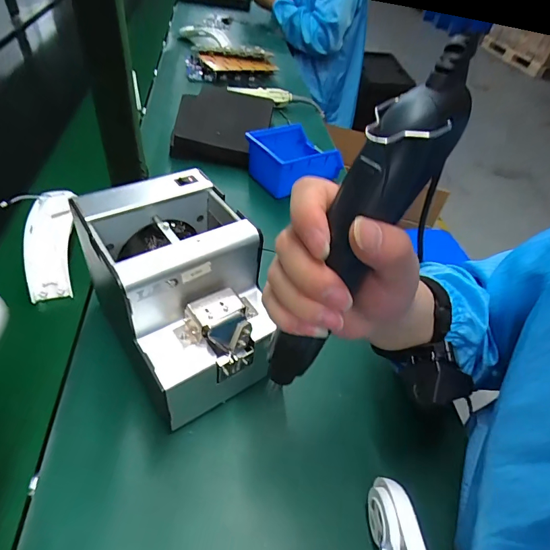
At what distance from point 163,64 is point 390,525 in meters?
1.096

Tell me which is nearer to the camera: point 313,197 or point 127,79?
point 313,197

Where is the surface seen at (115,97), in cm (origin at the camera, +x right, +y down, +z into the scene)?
(-18.6, -20.7, 44.5)

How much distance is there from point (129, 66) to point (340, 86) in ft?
4.312

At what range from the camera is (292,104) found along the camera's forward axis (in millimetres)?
879

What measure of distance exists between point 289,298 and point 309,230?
0.135 ft

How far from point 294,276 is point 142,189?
0.209 metres

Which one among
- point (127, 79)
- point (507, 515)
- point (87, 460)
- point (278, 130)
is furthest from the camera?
point (278, 130)

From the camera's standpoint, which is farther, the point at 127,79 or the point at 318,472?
the point at 127,79

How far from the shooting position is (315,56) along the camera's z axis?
1.177 m

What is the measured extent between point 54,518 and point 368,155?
35.4 centimetres

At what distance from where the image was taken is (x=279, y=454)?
0.358 metres

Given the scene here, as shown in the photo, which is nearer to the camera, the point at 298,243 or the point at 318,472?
the point at 298,243

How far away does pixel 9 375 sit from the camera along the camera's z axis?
39.9cm

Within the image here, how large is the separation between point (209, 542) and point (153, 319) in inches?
7.23

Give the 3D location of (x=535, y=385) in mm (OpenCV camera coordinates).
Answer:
(170, 72, 249)

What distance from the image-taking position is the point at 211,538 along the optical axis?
1.006ft

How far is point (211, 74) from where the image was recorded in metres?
0.934

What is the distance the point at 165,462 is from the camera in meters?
0.332

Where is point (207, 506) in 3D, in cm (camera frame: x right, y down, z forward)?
(-5.6, 19.3, 31.8)

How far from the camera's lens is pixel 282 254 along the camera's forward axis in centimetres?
21.6

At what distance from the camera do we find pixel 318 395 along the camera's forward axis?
1.284 ft

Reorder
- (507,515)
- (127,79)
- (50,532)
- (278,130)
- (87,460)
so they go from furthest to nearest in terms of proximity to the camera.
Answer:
(278,130) → (127,79) → (87,460) → (50,532) → (507,515)
